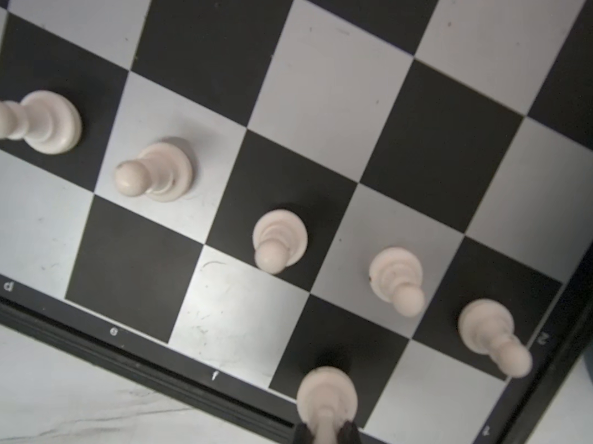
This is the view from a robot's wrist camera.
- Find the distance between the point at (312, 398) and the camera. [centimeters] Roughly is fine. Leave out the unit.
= 10
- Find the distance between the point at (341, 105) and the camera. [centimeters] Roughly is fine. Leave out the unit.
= 11
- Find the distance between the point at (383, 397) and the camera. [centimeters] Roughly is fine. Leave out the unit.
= 12
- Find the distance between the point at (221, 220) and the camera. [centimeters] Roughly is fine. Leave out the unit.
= 11
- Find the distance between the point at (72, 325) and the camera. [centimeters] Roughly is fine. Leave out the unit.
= 13
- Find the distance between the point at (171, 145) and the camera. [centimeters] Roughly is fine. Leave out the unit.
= 11
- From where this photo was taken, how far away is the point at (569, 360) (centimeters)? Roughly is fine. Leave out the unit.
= 11
